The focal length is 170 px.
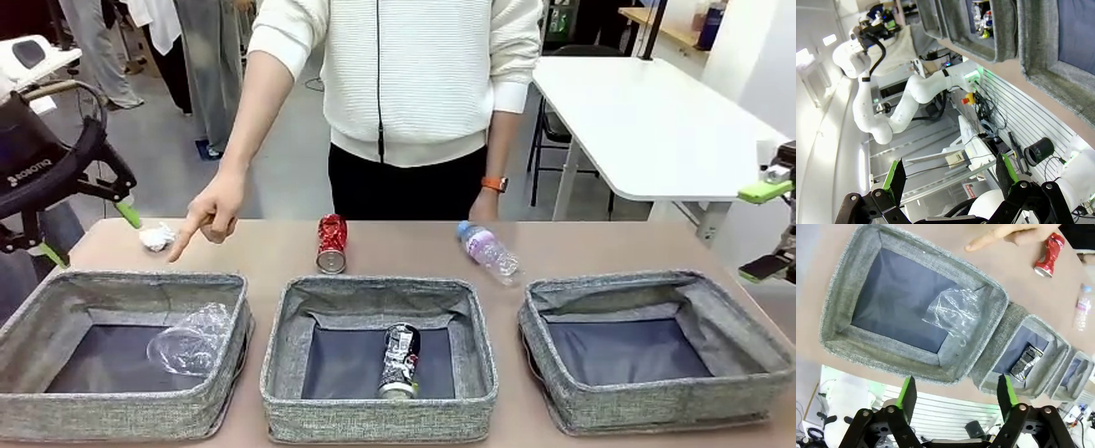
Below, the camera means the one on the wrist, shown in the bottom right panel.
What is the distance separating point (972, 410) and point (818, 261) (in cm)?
80.3

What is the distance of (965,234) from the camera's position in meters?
0.30

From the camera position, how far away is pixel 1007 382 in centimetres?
12.6

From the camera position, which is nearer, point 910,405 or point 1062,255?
point 910,405

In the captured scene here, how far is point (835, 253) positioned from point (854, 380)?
0.40 metres

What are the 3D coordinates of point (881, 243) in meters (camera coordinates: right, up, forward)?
(-0.116, 0.171, 0.254)

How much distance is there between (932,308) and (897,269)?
10.5 centimetres

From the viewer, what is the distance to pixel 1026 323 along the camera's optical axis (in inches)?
16.80

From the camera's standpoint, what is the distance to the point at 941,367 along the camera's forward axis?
1.281ft

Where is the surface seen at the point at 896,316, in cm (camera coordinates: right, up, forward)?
(-10.0, 4.4, 32.6)

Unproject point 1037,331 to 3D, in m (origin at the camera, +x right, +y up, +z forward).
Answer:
(0.268, 0.022, 0.453)

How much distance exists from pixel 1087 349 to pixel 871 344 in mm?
920

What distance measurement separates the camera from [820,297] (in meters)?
0.27

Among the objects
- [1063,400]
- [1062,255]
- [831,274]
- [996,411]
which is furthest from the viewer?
[996,411]

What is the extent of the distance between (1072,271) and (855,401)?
803 millimetres

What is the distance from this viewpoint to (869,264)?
0.27m

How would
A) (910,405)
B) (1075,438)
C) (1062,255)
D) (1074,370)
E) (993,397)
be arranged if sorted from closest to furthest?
(910,405) < (1062,255) < (993,397) < (1074,370) < (1075,438)

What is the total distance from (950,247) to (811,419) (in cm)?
140.1

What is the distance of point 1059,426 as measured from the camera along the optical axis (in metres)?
0.07

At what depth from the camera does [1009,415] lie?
0.299 ft

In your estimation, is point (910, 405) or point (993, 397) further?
point (993, 397)

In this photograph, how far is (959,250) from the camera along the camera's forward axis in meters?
0.31

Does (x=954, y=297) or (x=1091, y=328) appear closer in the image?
(x=954, y=297)
